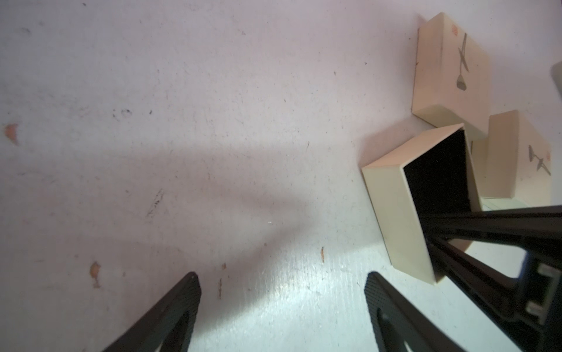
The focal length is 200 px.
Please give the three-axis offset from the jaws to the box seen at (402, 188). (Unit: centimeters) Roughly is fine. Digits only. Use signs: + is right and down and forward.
[8, -2, 5]
